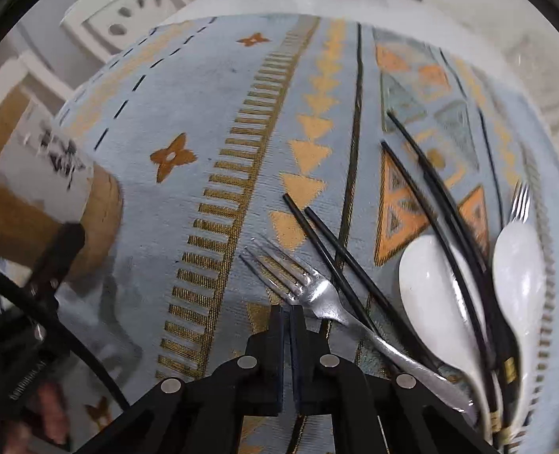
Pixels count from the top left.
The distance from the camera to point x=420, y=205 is 14.1 centimetres.
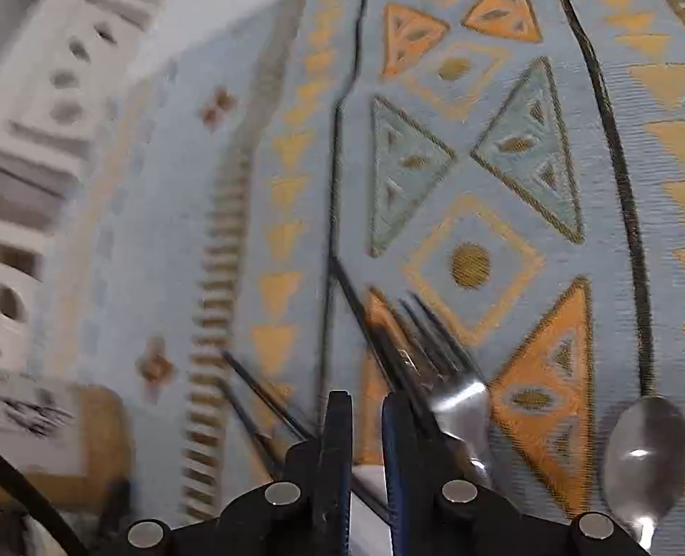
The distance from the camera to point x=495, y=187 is 17.1 centimetres.
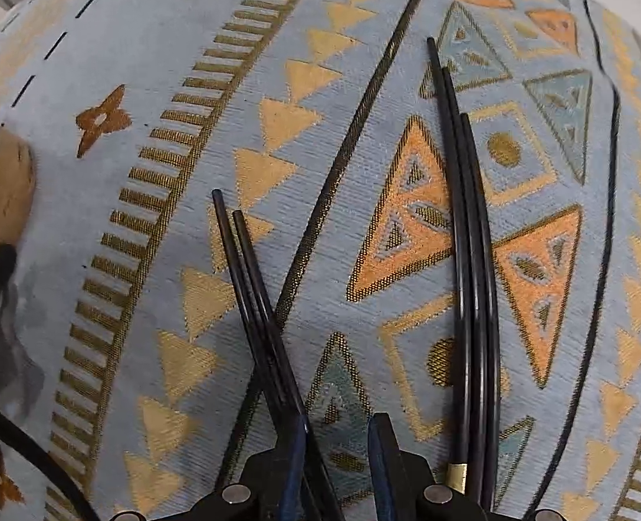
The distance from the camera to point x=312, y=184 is 14.4 centimetres.
